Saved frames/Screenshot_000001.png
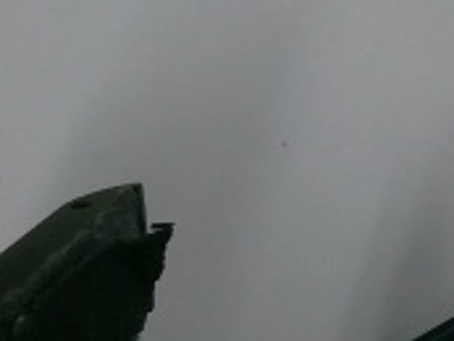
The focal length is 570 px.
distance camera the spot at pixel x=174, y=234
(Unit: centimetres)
18.9 centimetres

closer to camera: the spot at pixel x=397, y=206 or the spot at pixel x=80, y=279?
the spot at pixel x=80, y=279

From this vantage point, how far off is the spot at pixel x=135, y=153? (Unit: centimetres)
20.1 centimetres

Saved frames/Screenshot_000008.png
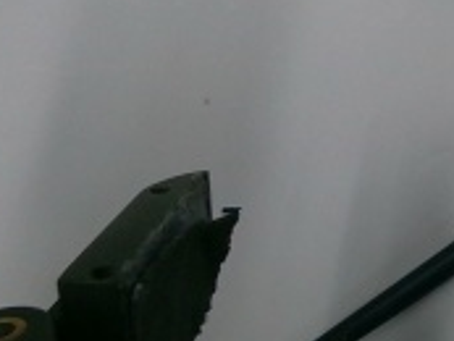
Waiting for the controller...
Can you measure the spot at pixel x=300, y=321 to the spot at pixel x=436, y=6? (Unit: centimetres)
10.0 centimetres

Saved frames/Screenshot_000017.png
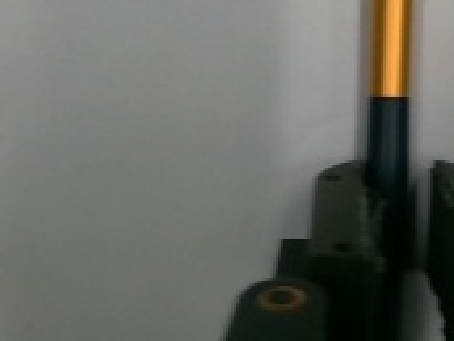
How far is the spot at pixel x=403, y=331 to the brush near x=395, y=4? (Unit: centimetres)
5.8 centimetres

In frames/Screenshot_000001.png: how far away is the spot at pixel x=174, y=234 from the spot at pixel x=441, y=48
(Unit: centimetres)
10.9 centimetres

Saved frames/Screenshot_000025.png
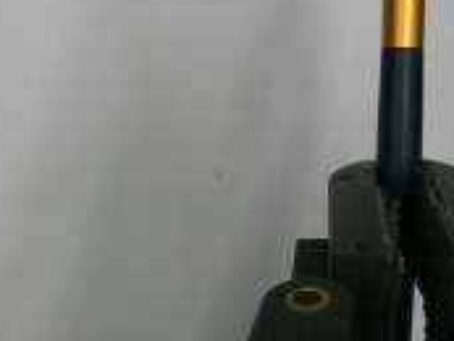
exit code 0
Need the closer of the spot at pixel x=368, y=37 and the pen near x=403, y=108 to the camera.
the pen near x=403, y=108

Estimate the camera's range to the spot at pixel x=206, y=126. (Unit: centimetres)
18.0 centimetres

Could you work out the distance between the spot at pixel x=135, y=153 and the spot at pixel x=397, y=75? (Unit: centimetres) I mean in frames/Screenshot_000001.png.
9.2 centimetres

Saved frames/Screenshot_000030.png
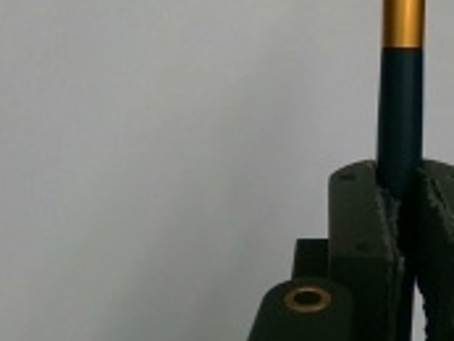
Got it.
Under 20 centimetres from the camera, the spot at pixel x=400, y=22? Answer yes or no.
yes

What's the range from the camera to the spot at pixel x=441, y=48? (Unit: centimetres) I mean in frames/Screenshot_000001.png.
18.6 centimetres

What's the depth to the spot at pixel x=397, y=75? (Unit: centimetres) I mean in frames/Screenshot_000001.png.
18.7 centimetres

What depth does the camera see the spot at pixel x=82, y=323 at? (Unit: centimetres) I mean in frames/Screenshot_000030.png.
21.2 centimetres

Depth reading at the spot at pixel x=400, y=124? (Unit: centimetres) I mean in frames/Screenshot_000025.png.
8.7 centimetres

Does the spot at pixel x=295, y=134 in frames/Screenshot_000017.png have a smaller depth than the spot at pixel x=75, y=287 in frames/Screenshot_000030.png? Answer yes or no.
yes

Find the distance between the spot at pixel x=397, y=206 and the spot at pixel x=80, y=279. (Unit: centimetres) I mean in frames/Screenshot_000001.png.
12.0 centimetres

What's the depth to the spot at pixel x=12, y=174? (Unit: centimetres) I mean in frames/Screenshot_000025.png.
19.1 centimetres

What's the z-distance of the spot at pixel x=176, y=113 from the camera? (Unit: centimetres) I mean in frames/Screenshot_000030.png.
24.9 centimetres

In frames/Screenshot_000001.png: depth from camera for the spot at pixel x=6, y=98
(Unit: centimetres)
21.8 centimetres

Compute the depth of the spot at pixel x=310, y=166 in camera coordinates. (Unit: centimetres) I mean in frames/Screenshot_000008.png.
16.2 centimetres

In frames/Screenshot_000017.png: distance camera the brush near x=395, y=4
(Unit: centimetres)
9.7 centimetres

